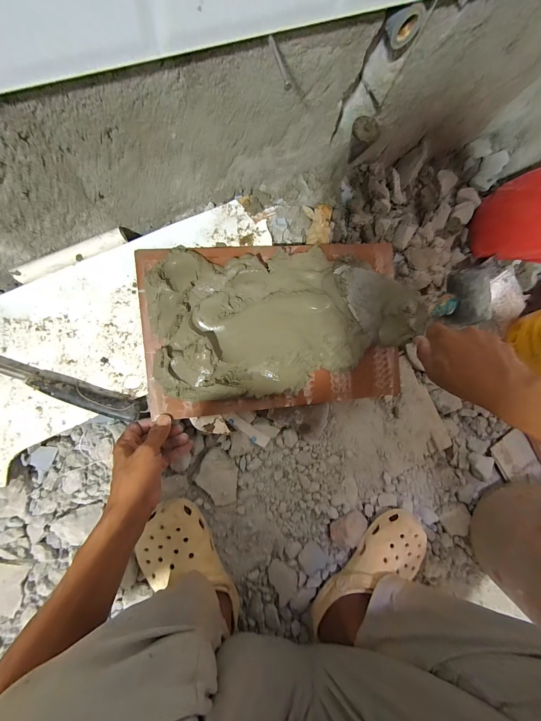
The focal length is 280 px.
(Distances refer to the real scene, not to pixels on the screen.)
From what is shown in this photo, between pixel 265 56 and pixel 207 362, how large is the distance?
32.6cm

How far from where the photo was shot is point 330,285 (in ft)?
1.418

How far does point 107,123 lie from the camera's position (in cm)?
25.8

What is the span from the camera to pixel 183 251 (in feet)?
1.304

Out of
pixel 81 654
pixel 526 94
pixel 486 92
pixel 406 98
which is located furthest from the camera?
pixel 526 94

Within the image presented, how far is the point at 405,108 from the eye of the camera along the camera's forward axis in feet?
1.362

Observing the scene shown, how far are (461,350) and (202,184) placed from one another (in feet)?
1.292

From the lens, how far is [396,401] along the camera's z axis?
52.4 cm

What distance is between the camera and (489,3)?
310mm

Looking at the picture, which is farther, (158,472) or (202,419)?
(202,419)

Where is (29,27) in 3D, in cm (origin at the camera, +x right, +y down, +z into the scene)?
(-14.9, -20.7, 17.2)

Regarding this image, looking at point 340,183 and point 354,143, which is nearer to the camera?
point 354,143

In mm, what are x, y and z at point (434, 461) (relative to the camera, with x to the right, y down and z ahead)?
(330, 204, 557)

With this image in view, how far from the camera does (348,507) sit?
50.6cm

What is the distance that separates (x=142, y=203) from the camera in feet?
1.219

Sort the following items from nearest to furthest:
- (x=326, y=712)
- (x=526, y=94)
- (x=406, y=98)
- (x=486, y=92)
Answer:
1. (x=326, y=712)
2. (x=406, y=98)
3. (x=486, y=92)
4. (x=526, y=94)

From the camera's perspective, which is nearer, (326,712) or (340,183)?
(326,712)

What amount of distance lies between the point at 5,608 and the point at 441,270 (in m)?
0.966

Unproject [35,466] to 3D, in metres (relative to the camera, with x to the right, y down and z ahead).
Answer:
(-0.356, 0.160, 0.419)

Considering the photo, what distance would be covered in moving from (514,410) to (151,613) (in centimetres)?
39.9

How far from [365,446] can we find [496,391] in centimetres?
28.3

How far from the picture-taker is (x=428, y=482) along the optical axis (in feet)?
1.803
